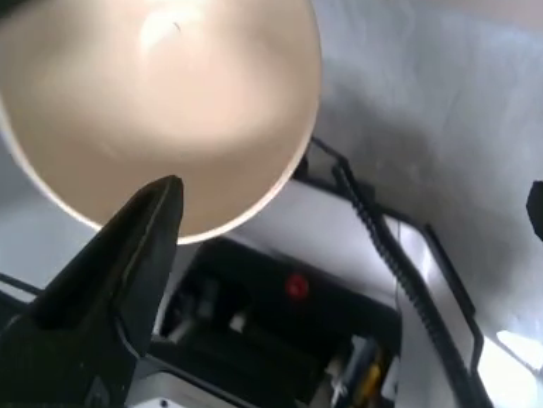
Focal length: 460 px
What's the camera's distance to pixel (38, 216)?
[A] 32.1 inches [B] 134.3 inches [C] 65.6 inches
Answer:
[A] 32.1 inches
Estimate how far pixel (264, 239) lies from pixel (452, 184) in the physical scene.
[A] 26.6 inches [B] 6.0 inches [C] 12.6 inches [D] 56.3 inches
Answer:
[C] 12.6 inches
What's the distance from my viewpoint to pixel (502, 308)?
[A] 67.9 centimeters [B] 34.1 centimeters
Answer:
[A] 67.9 centimeters
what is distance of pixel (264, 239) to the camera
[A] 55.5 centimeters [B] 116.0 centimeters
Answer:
[A] 55.5 centimeters
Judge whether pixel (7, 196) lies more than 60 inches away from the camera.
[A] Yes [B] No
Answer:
[B] No
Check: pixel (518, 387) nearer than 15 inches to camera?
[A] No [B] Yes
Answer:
[A] No
